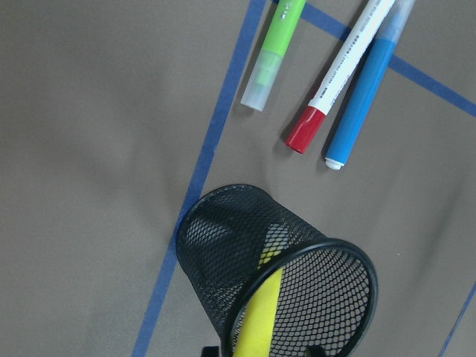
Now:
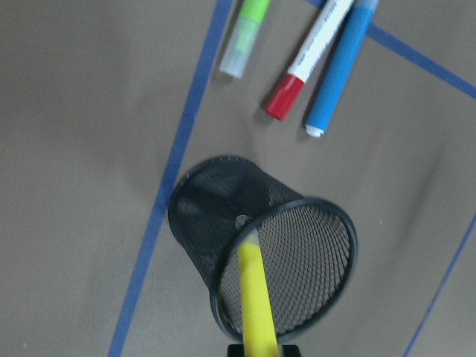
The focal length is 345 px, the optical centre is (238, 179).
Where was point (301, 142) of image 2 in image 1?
[320, 174]
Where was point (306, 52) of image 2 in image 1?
[327, 85]
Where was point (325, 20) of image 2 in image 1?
[347, 52]
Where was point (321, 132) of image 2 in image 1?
[341, 164]
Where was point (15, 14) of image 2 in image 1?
[37, 49]
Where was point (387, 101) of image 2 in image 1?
[407, 131]
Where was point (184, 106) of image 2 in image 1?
[204, 139]
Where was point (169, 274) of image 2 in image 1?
[183, 309]
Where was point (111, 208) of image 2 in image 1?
[127, 243]
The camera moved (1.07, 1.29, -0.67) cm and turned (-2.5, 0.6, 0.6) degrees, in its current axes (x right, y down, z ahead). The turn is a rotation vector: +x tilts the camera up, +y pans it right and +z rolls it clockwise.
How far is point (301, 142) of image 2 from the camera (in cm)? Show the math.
Match in image 1: (320, 174)
Lens distortion: small
Corrected for the turn = (320, 174) rotated by (2.5, -0.6, -0.6) degrees = (316, 158)
Parallax in y = 158 - 142 = 16 px
Pixels from centre = 158 - 179 = -21 px
Depth = (focal length * move down - pixels from centre * move ahead) / parallax = (345 * 1.29 - (-21) * (-0.67)) / 16 = (445.05 - 14.07) / 16 = 430.98 / 16 = 26.9 cm
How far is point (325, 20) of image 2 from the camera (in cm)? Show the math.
Match in image 1: (347, 52)
Lens distortion: small
Corrected for the turn = (347, 52) rotated by (2.5, -0.6, -0.6) degrees = (343, 34)
Parallax in x = 343 - 325 = 18 px
Pixels from centre = 343 - 238 = 105 px
Depth = (focal length * move right - pixels from centre * move ahead) / parallax = (345 * 1.07 - 105 * (-0.67)) / 18 = (369.15 - (-70.35)) / 18 = 439.5 / 18 = 24.4 cm
